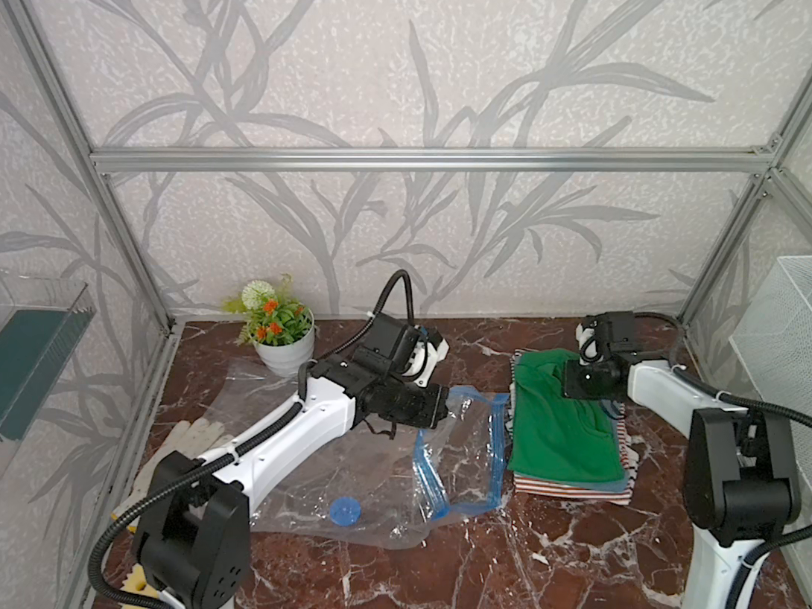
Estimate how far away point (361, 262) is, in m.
1.163
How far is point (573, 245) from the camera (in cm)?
113.7
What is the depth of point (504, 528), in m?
0.925
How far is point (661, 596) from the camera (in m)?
0.853
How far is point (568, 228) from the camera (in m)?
1.106
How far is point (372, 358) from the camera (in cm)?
69.1
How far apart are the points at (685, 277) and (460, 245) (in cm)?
50.4
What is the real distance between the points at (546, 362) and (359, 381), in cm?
55.3
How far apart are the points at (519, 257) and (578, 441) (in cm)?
41.7
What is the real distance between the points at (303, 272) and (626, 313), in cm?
66.3
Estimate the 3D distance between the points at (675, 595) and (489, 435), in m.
0.375
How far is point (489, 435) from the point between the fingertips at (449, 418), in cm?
13.6
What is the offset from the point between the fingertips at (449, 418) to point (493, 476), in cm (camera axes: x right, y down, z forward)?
8.5, 11.0, 9.4
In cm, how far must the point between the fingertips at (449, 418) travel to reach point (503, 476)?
17.0
